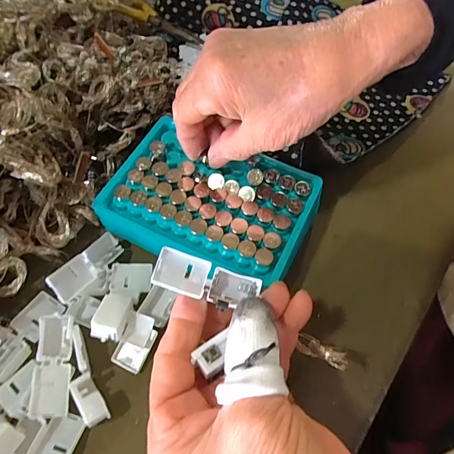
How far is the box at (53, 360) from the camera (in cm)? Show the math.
Endpoints: (59, 315), (47, 418)
Actual size ≈ 6.1 cm
Size in the image = sqrt((59 - 47)^2 + (418 - 315)^2) = 104 px
Focal length ≈ 380 px
Depth = focal length * actual size / size in the image = 380 * 6.1 / 104 = 22.3 cm
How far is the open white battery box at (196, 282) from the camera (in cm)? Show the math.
Endpoints: (156, 261), (258, 296)
Actual size ≈ 5.6 cm
Size in the image = sqrt((258 - 156)^2 + (296 - 261)^2) = 108 px
Depth = focal length * actual size / size in the image = 380 * 5.6 / 108 = 19.7 cm
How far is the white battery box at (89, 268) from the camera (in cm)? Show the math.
Endpoints: (58, 299), (123, 249)
Actual size ≈ 5.4 cm
Size in the image = sqrt((123 - 58)^2 + (299 - 249)^2) = 82 px
Depth = focal length * actual size / size in the image = 380 * 5.4 / 82 = 25.0 cm
